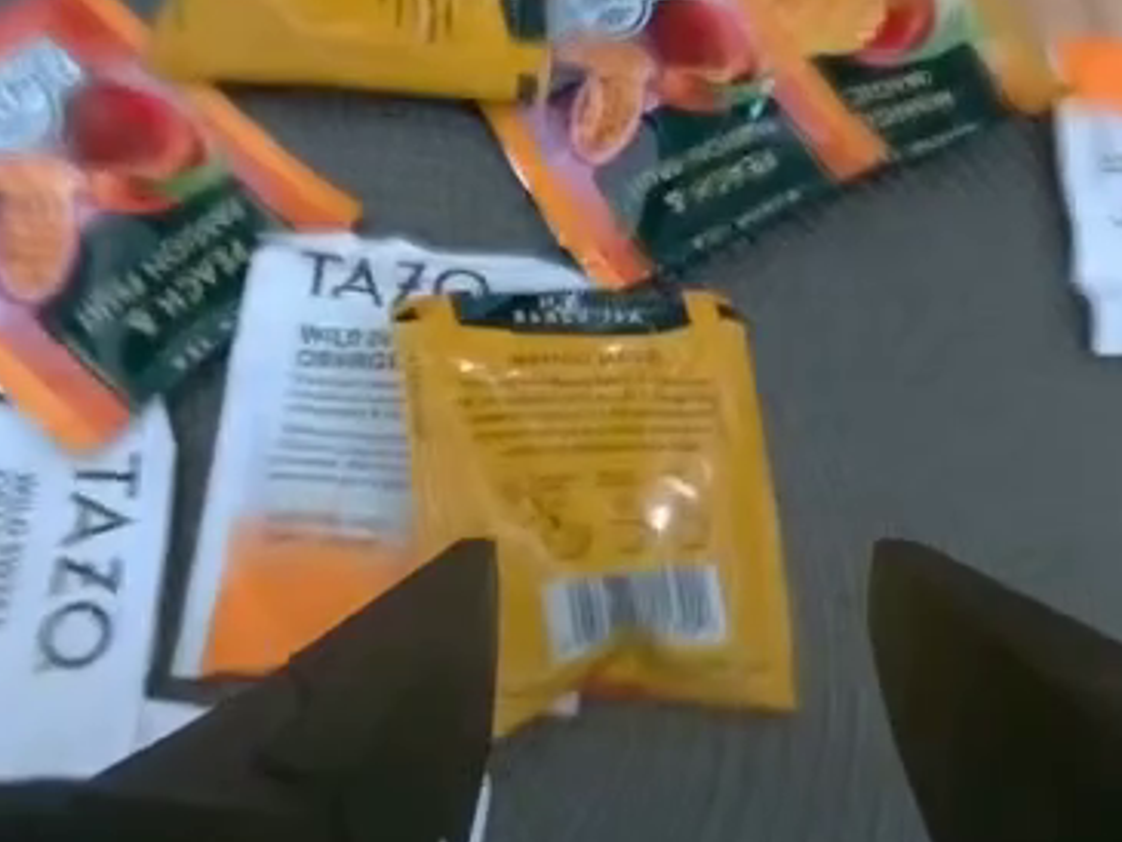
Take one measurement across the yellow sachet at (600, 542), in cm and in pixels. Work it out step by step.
Real size ≈ 6.9 cm
Edges: (576, 294), (615, 691)
Size in pixels = √((615 − 576)² + (691 − 294)²) = 399 px
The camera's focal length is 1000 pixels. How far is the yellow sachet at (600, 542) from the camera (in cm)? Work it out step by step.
Depth = focal length × real size / size in pixels = 1000 × 6.9 / 399 = 17.3 cm
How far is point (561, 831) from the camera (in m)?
0.153
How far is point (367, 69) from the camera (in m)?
0.187
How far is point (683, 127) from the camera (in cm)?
19.6
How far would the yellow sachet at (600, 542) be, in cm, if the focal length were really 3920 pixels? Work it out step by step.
Depth = focal length × real size / size in pixels = 3920 × 6.9 / 399 = 67.8 cm
